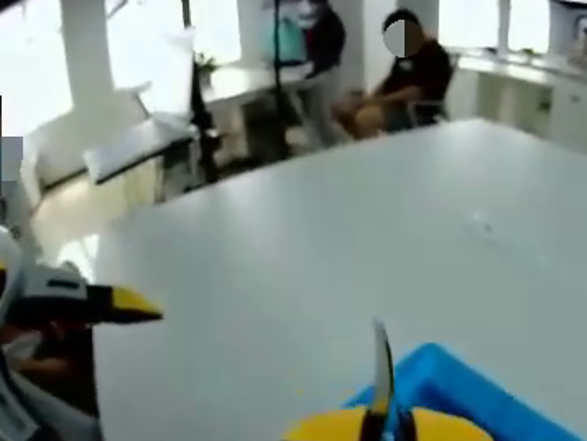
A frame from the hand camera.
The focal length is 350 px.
### Check whether the distance from the camera to pixel (541, 163) is below 0.4 meters.
no

### If I'm looking through this camera, how far away is pixel (474, 17)?
Somewhere near 3.625 meters.

### Does the camera see pixel (403, 20) from a shorter distance than pixel (175, 139)?
no

